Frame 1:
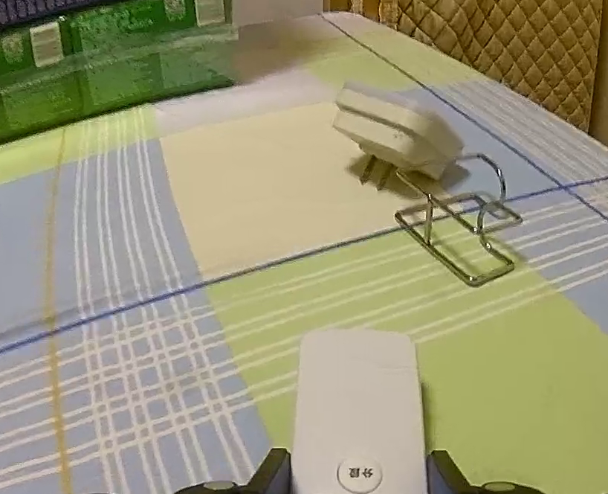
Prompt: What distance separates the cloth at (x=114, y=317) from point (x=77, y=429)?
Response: 6.2cm

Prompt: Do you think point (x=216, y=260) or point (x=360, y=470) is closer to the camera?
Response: The nearer one is point (x=360, y=470).

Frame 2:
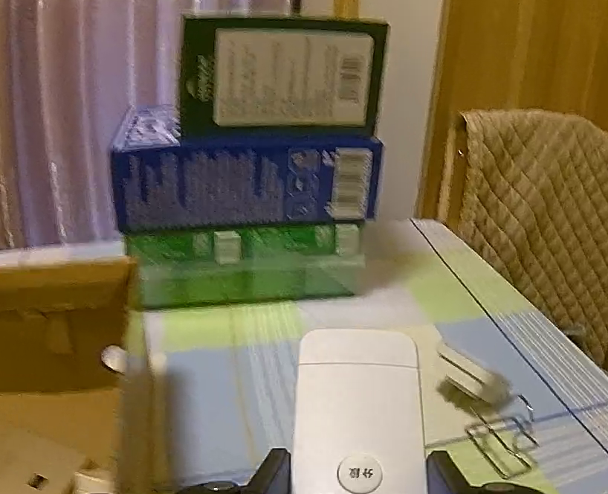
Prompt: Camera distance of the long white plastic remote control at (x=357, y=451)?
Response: Depth: 14.3cm.

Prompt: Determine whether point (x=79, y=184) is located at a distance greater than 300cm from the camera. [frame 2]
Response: no

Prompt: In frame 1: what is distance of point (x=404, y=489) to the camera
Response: Point (x=404, y=489) sits about 13.4cm away.

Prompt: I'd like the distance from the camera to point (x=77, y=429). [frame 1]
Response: I'd say 19.2cm.

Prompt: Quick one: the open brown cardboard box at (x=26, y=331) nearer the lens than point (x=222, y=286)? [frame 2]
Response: yes

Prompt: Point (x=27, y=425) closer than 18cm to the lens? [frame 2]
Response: no

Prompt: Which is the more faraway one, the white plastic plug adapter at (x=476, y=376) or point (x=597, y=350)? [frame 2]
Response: point (x=597, y=350)

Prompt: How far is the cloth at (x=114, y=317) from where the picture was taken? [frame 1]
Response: It's about 24.2cm away.

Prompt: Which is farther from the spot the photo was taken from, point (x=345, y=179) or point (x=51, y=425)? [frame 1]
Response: Point (x=345, y=179) is the more distant one.

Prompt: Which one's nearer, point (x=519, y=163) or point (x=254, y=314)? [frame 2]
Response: Point (x=254, y=314).

